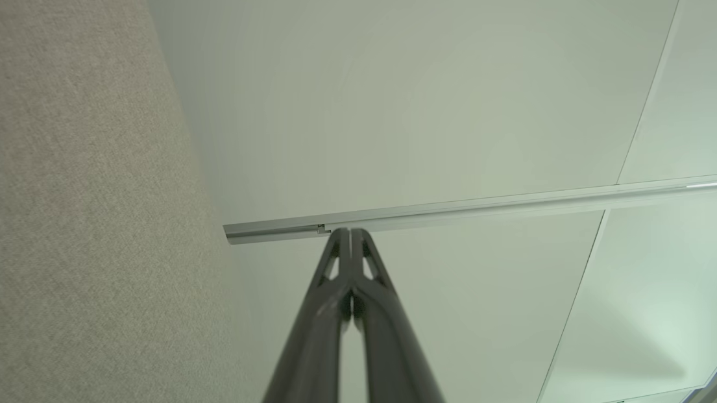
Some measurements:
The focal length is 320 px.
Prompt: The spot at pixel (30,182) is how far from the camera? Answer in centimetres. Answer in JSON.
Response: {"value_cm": 16.1}

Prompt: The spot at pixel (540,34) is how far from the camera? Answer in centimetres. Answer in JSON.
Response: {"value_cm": 64.2}

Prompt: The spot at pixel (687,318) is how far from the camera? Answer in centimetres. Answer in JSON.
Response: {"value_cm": 112.7}

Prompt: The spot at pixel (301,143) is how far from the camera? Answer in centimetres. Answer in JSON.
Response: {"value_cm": 70.4}

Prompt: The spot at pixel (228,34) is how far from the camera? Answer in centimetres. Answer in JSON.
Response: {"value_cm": 59.7}

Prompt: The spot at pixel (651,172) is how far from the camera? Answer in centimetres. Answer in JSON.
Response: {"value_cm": 81.1}

